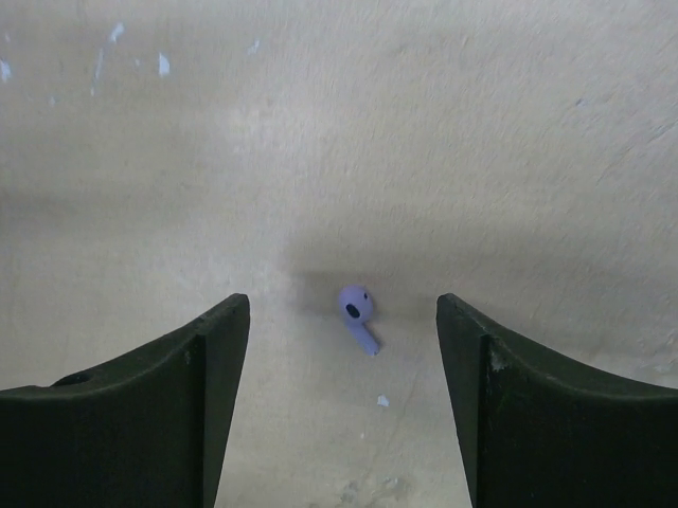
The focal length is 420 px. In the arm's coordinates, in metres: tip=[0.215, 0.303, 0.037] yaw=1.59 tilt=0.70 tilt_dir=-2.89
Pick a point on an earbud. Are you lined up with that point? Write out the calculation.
Earbud: at (356, 306)
Spot straight below the gripper: (353, 287)
Gap right in the picture: about 0.001 m
Gap up in the picture: about -0.007 m
Picture right, in the arm's axes = (cos(yaw), sin(yaw)) = (cos(1.59), sin(1.59)) = (-0.019, 1.000)
Picture up, in the arm's axes = (-sin(yaw), cos(yaw)) = (-1.000, -0.019)
Move = gap right * picture right + gap up * picture up = 0.001 * (-0.019, 1.000) + (-0.007) * (-1.000, -0.019) = (0.007, 0.001) m
New position = tip + move = (0.215, 0.303) + (0.007, 0.001) = (0.222, 0.304) m
Distance to move = sqrt(0.007^2 + 0.001^2) = 0.007 m
Lined up (within 0.02 m)? 0.007 < 0.02, so yes
